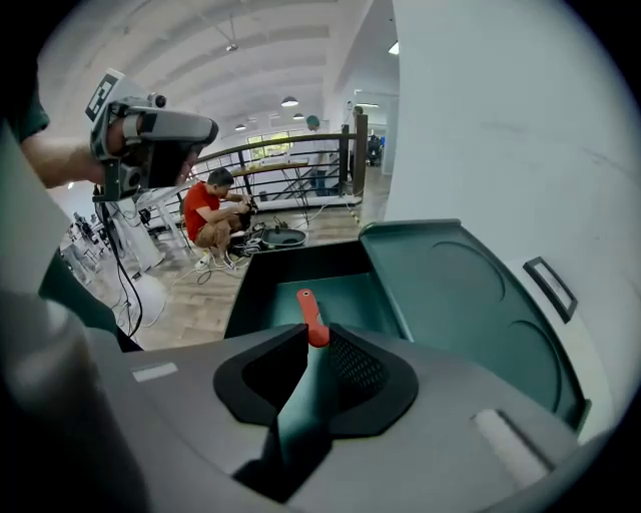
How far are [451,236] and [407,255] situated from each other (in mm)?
74

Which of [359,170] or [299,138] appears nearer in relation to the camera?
[299,138]

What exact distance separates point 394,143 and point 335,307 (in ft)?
12.45

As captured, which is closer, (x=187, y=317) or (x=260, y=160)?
(x=187, y=317)

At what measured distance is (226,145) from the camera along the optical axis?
7.922ft

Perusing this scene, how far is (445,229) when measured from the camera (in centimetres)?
14.9

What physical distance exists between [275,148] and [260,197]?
2.625 feet

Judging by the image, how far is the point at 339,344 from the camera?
90mm

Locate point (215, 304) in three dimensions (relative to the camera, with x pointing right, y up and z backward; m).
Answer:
(-0.871, -0.436, -1.061)

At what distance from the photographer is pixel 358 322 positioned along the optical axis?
14.6cm

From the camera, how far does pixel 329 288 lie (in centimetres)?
18.3

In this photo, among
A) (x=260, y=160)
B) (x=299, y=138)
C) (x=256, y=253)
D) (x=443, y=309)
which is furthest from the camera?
(x=299, y=138)

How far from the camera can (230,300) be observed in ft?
3.57

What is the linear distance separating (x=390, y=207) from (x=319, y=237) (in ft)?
2.74

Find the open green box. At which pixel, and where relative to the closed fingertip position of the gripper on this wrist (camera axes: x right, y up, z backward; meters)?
(263,290), offset (-0.066, 0.004, -0.074)

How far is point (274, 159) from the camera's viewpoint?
1422mm

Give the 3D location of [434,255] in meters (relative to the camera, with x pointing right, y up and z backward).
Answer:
(0.109, -0.005, -0.127)

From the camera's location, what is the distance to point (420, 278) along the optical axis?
0.366 ft
